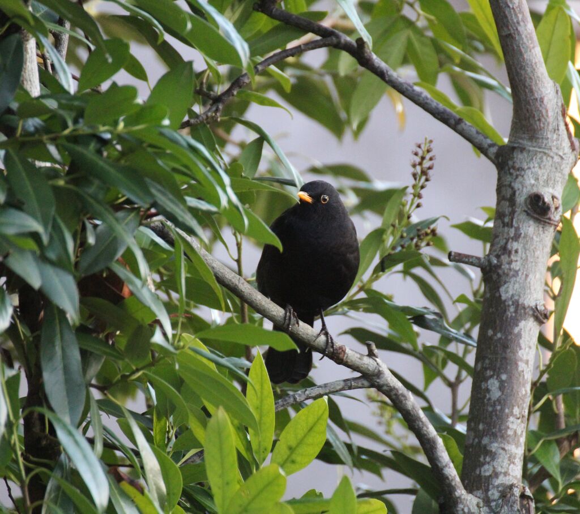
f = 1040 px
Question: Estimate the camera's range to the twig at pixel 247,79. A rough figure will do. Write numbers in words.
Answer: Ninety-six centimetres

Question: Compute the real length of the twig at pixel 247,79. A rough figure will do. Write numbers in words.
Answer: Sixteen centimetres

